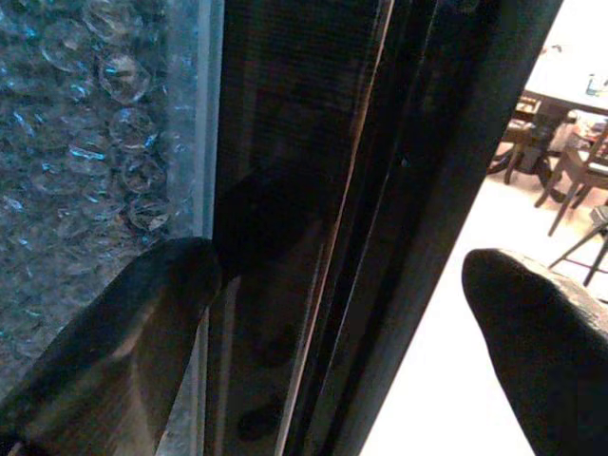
* **the surface at (196, 85) / the surface at (240, 314) distance:** 61 mm
* **the bubble wrap at (85, 143) distance from lens:** 84 mm
* **the surface at (507, 52) depth estimate:** 73 mm
* **the surface at (240, 314) depth (from camera):** 107 mm
* **the surface at (196, 85) camera depth:** 79 mm
* **farther from camera (the surface at (385, 54) vs the surface at (367, 232)):** the surface at (367, 232)
